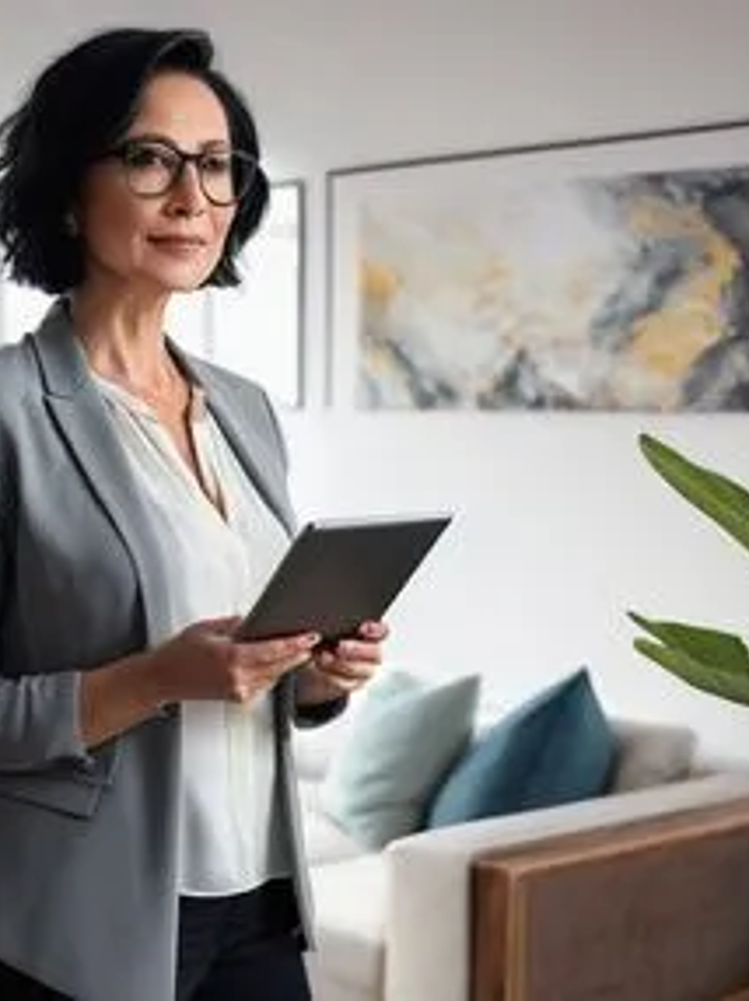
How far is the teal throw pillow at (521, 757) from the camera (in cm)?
341.6
